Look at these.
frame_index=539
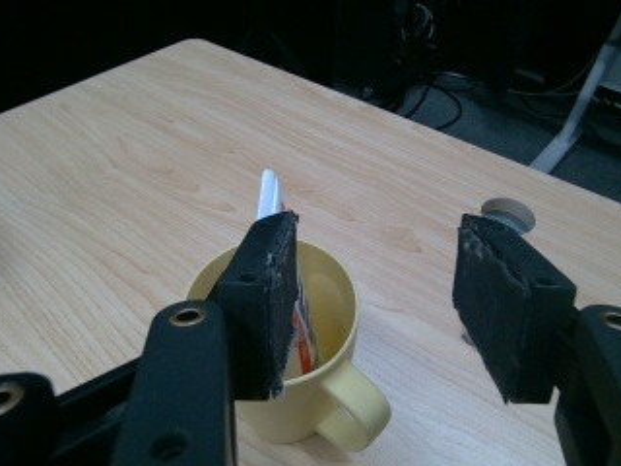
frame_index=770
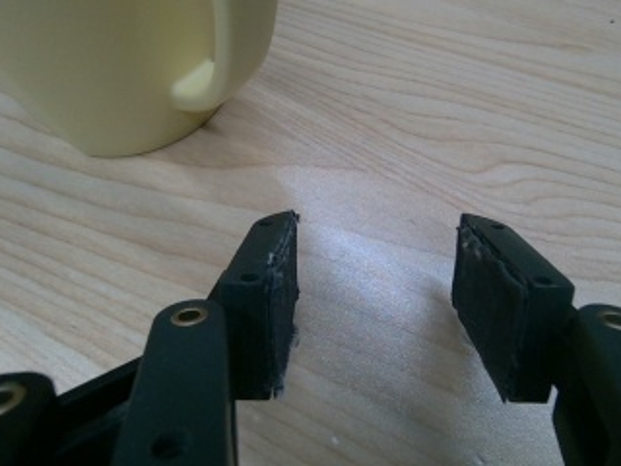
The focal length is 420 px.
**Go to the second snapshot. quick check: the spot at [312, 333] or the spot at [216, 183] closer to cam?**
The spot at [312, 333].

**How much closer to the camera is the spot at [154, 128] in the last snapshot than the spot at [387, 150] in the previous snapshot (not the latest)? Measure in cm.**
32.1 centimetres.

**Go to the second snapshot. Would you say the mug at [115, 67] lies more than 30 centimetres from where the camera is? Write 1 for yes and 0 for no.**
0

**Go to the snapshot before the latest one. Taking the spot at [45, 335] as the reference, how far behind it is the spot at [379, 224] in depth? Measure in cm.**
6.1 centimetres.

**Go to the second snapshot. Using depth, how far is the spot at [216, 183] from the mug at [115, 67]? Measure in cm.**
4.1 centimetres.

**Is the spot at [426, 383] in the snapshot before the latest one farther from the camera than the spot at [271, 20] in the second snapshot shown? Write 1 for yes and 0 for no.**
1

